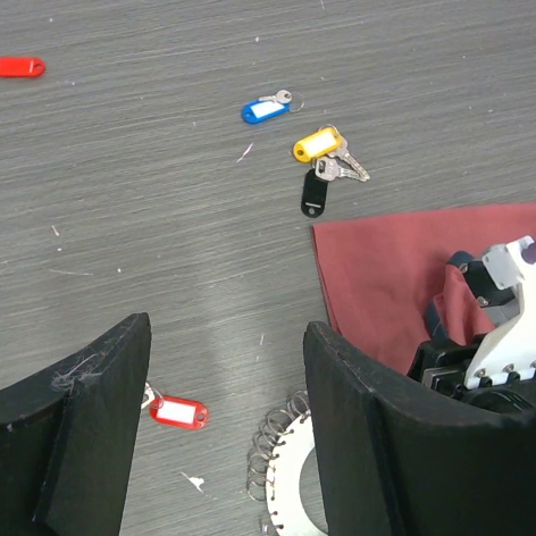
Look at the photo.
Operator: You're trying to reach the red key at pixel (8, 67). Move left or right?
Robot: left
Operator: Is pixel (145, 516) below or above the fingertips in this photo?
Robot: below
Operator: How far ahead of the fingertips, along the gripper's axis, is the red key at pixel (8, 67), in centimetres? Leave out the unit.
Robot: 32.8
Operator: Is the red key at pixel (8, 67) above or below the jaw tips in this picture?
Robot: above
